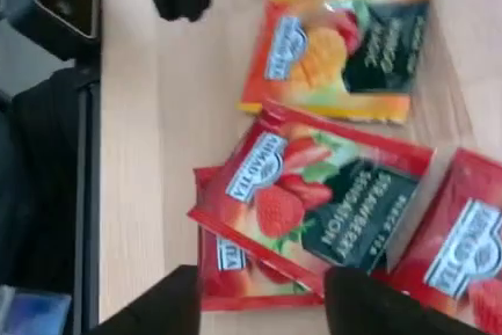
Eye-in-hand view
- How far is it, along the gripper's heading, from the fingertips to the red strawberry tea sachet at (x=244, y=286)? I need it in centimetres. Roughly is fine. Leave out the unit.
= 4
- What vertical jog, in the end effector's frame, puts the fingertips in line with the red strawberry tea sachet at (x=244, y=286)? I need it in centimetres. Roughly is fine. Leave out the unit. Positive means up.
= -3
